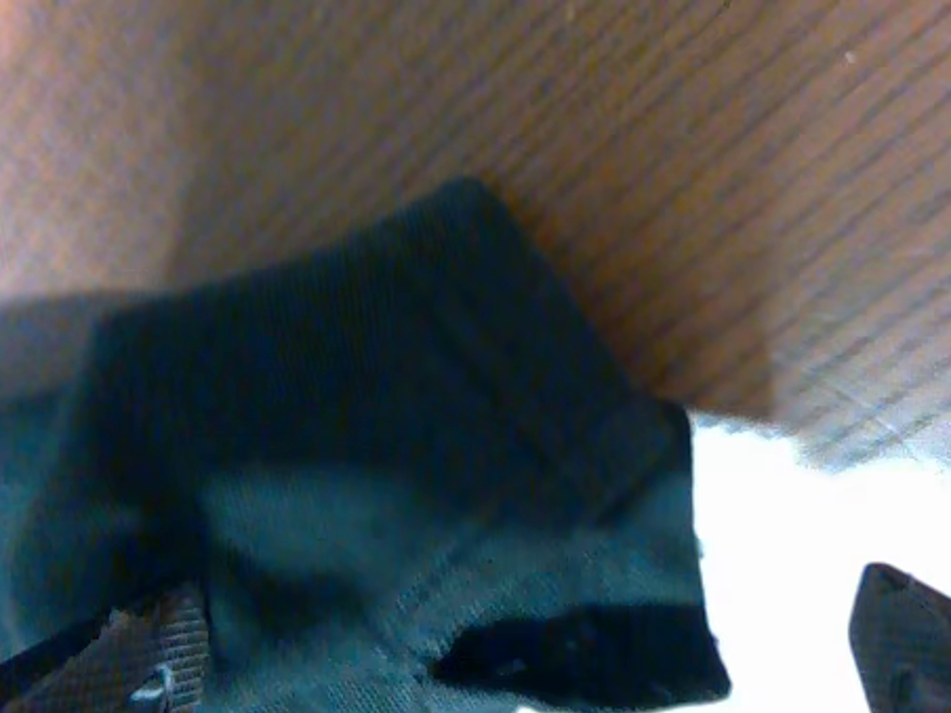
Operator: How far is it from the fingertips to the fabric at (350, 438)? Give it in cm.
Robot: 3.5 cm
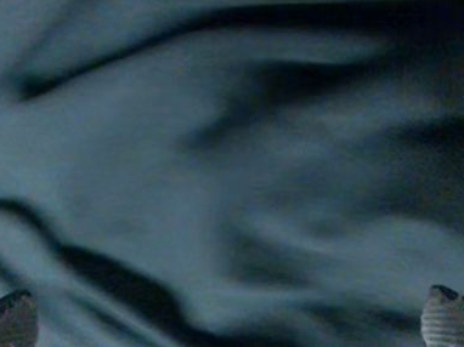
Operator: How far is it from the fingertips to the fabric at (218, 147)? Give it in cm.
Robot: 9.3 cm
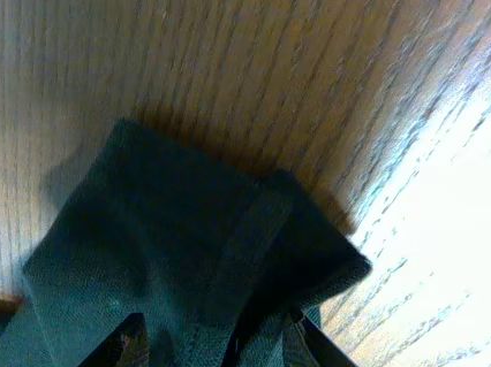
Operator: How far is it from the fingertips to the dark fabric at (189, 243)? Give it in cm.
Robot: 2.6 cm
